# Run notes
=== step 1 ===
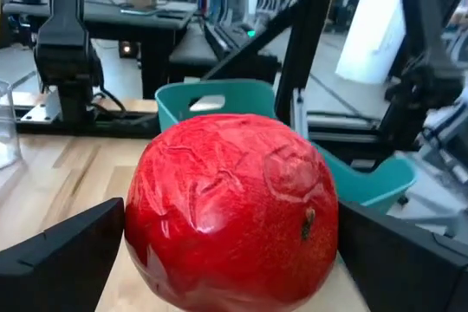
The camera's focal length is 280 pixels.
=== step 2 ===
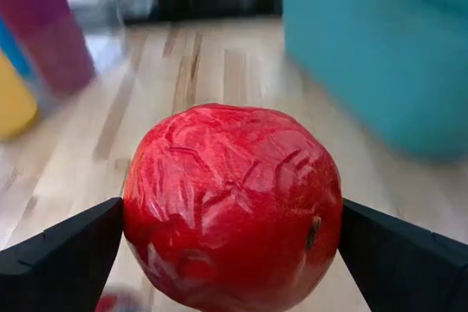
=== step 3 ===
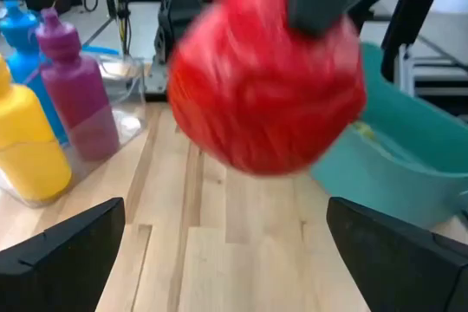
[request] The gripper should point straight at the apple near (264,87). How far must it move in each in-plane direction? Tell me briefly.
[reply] 1.1 cm to the right and 4.6 cm up, then it's aligned.
